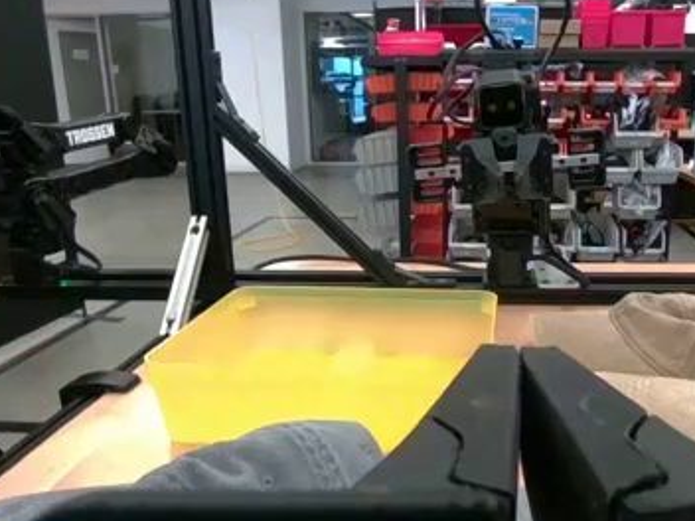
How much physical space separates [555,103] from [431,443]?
2102 millimetres

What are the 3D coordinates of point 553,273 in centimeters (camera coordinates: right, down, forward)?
(25.9, 1.6, 77.0)

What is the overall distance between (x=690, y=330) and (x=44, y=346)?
2681 millimetres

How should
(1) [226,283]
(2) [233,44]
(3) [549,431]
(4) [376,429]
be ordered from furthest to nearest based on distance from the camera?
(2) [233,44] → (1) [226,283] → (4) [376,429] → (3) [549,431]

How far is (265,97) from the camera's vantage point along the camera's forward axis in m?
4.458

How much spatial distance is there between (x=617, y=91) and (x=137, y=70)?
366.6cm

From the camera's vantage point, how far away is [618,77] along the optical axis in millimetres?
1897

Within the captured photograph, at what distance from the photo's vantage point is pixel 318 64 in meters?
4.468

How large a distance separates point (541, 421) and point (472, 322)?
514 millimetres

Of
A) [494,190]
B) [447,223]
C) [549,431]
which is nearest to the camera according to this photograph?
[549,431]

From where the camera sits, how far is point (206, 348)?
568mm

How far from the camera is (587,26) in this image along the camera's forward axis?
1.895 meters

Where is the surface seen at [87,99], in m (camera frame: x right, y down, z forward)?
(-1.697, -1.078, 4.551)

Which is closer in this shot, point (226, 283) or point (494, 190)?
point (494, 190)

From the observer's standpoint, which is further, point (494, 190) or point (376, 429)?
point (494, 190)

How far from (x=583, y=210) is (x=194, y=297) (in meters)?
1.639

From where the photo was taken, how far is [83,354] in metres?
2.723

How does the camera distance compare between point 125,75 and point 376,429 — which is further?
point 125,75

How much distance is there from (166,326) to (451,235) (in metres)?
1.702

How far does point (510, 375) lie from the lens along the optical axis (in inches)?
3.22

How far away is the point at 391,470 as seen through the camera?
6.2 centimetres

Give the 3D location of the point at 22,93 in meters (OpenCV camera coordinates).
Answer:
(-1.140, -0.599, 2.472)

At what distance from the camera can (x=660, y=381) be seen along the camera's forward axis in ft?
1.354
